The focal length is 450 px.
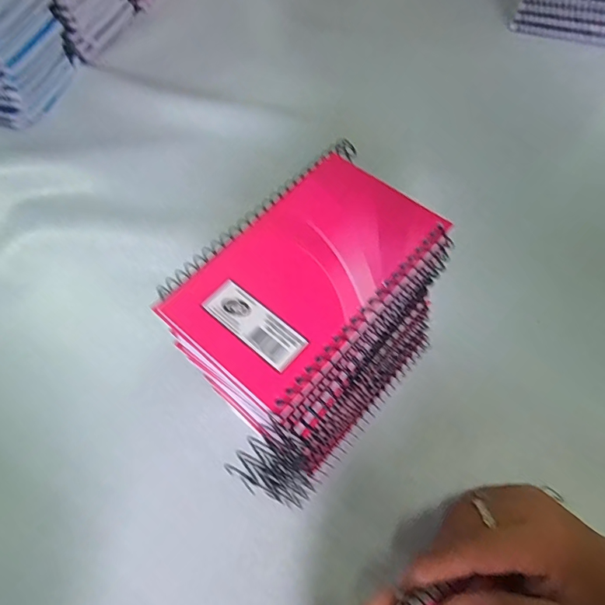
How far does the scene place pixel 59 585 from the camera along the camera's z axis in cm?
26.7

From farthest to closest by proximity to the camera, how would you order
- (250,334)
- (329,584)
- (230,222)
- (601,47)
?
(601,47)
(230,222)
(329,584)
(250,334)

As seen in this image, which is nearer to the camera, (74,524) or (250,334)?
(250,334)

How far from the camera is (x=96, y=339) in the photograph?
35.3 cm

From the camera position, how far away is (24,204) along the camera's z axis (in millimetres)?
420

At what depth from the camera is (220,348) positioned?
0.200 metres

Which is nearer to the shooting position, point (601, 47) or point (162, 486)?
point (162, 486)

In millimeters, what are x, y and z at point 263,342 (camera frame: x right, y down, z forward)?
(-18, 18, 201)

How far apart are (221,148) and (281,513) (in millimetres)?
329

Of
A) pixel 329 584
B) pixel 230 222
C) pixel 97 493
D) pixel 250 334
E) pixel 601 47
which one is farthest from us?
pixel 601 47

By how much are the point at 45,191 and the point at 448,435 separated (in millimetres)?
412

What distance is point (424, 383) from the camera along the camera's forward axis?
0.318 m

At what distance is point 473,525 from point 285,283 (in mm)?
153

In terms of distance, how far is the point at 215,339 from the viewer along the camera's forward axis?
7.96 inches

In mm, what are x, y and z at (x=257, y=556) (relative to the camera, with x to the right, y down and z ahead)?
(-28, 157, 277)

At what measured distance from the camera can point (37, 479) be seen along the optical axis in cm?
30.0

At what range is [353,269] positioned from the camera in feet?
0.713

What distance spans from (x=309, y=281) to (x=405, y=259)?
0.049 meters

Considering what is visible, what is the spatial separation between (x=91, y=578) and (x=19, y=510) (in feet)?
0.219

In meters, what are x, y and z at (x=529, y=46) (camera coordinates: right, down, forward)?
(0.262, -0.296, 0.517)

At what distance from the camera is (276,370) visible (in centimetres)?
19.5

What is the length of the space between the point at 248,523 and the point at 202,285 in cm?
16.5
